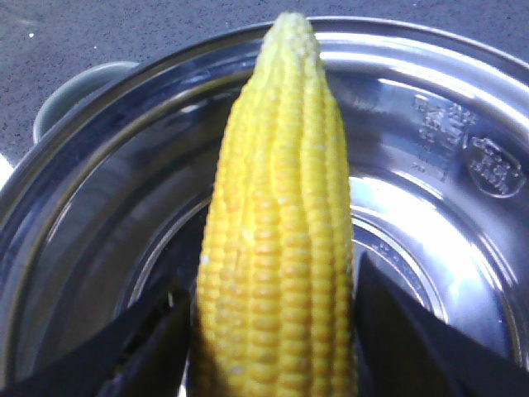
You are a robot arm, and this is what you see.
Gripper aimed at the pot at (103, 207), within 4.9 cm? No.
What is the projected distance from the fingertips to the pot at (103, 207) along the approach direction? 7.4 cm.
